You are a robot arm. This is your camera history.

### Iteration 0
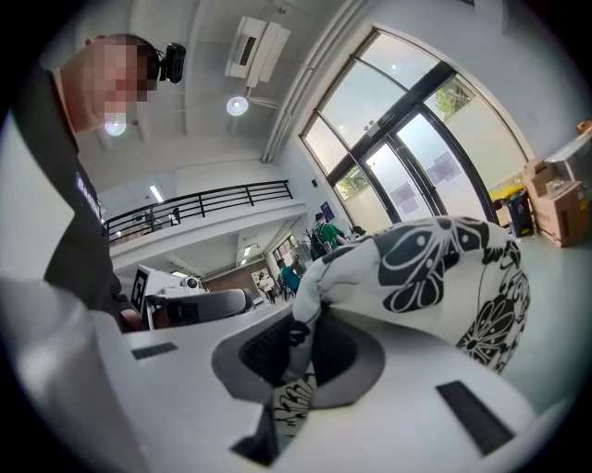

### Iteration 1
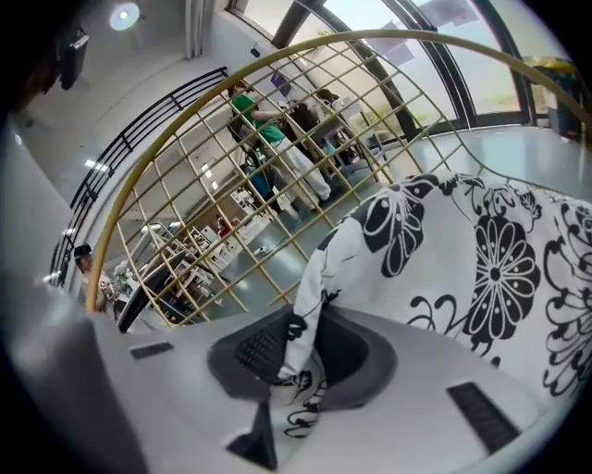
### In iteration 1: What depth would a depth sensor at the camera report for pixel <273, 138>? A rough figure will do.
approx. 1.2 metres

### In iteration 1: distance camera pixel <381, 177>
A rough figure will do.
approx. 1.2 metres

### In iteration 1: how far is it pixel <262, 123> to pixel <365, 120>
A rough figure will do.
approx. 1.0 metres

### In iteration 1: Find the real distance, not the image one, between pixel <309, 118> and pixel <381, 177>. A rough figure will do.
approx. 1.4 metres

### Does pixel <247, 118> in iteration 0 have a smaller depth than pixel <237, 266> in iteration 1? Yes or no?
no

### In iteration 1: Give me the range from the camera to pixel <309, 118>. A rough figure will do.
approx. 1.6 metres

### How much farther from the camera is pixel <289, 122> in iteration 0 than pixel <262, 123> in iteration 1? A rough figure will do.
2.1 metres

